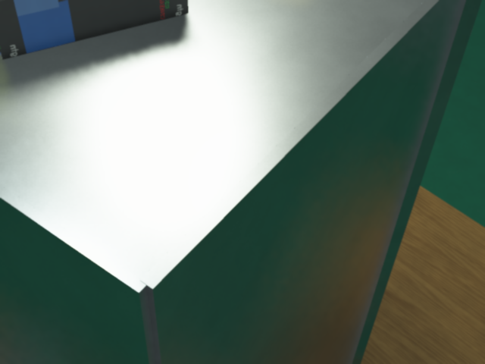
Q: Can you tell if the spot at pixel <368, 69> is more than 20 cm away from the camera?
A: Yes.
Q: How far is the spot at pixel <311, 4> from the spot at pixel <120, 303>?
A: 18.1 cm
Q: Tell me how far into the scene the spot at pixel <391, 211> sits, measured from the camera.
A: Close to 49.4 cm.
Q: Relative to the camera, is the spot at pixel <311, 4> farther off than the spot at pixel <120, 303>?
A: Yes.
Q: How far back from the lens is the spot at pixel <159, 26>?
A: I'd say 31.7 cm.
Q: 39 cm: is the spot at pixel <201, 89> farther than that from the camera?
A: No.
